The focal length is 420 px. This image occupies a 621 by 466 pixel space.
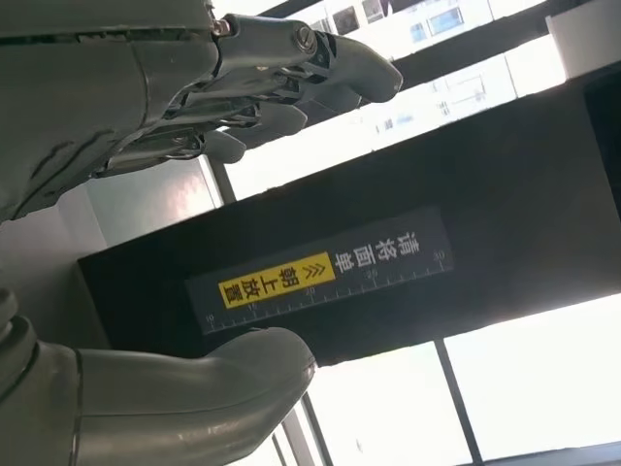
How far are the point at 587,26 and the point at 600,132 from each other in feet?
7.034

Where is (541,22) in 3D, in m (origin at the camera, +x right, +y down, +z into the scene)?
(1.070, -0.975, 2.009)

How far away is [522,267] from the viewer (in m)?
0.271

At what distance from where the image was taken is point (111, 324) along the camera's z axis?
0.327m

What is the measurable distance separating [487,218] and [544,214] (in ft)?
0.107

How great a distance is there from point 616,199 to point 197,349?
0.296 metres

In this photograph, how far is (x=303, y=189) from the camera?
0.289 m

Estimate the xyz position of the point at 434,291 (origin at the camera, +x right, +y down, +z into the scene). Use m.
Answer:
(0.081, 0.039, 0.283)

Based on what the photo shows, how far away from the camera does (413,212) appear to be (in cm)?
27.9

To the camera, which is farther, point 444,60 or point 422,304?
point 444,60

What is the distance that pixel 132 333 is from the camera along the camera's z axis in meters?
0.325

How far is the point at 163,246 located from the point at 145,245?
0.054 feet

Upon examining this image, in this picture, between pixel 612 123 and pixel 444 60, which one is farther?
pixel 444 60

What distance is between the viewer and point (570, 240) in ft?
0.870

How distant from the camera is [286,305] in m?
0.301

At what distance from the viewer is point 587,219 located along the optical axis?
0.860 feet

